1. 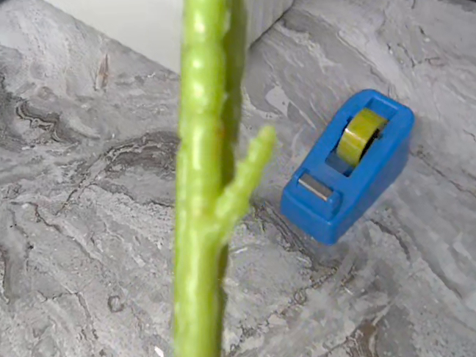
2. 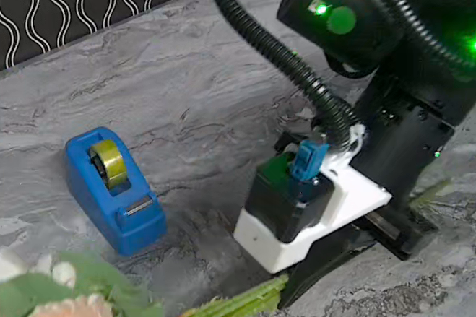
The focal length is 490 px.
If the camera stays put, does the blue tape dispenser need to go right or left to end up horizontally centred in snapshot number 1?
Left

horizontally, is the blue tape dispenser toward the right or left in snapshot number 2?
Left

